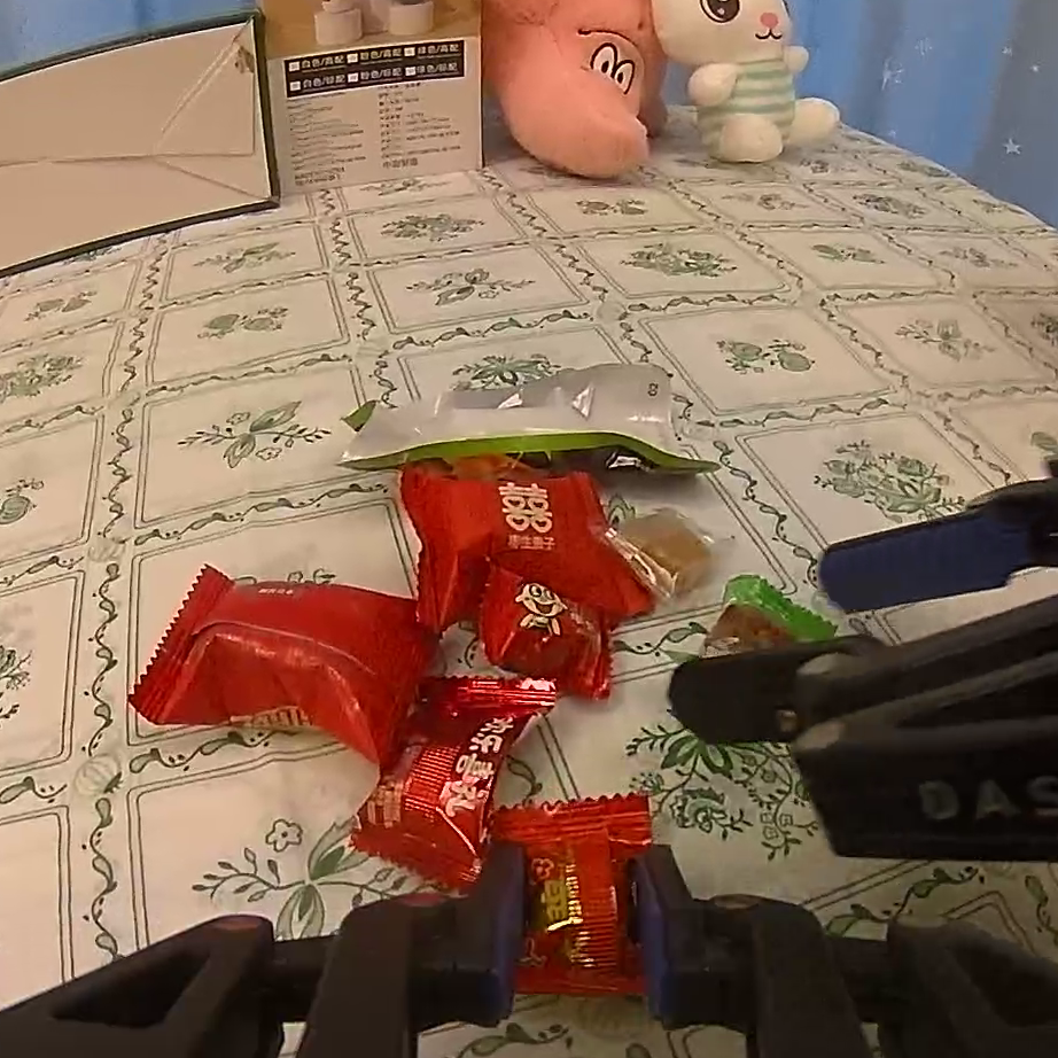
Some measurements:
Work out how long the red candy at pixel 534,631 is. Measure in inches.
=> 1.3 inches end to end.
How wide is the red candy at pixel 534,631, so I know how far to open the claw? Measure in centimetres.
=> I'd estimate 1.9 centimetres.
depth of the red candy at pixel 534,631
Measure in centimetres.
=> Close to 19.5 centimetres.
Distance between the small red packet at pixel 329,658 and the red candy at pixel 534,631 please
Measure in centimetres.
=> Roughly 4.6 centimetres in a straight line.
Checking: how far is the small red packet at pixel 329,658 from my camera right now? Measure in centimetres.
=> The small red packet at pixel 329,658 sits about 17.9 centimetres away.
